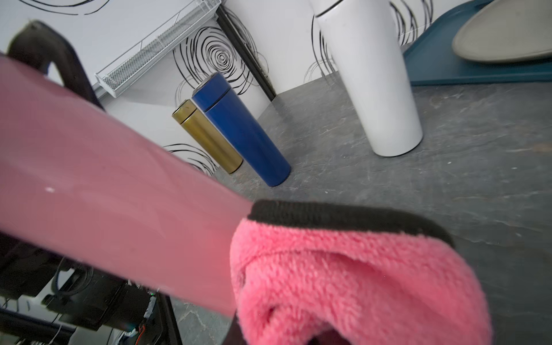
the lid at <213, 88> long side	6 centimeters
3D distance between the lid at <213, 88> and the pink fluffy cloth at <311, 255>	30 centimeters
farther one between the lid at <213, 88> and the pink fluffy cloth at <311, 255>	The lid
